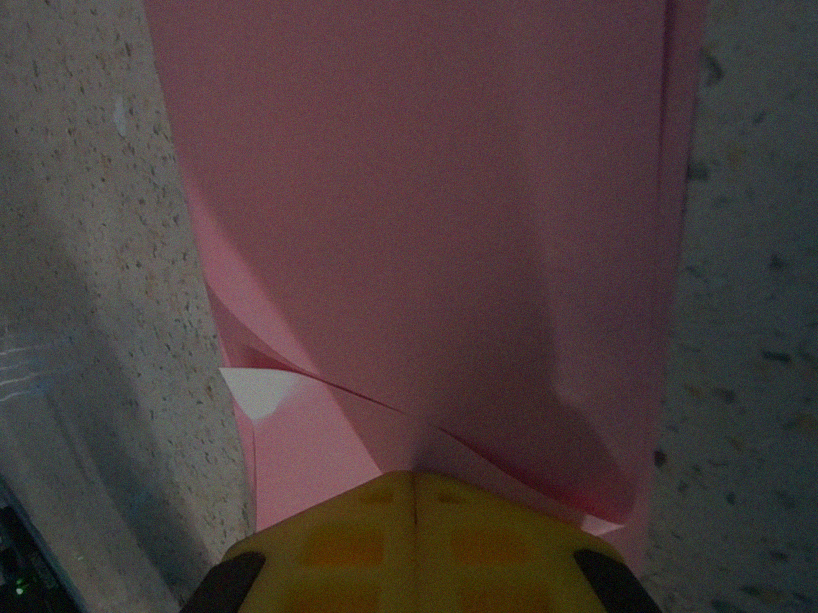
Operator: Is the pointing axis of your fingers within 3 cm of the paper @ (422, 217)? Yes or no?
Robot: no
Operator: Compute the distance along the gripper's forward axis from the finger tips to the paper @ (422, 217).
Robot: 1.0 cm ahead.
